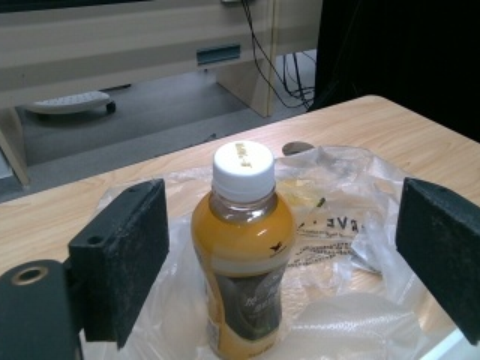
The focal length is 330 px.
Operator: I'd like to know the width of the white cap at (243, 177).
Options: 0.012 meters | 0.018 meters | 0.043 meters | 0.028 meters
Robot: 0.028 meters
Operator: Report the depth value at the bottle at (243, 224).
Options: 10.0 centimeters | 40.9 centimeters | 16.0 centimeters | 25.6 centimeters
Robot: 16.0 centimeters
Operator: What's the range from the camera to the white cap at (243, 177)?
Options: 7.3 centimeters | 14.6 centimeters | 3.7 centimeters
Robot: 14.6 centimeters
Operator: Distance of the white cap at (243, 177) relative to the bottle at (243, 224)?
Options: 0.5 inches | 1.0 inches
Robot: 1.0 inches
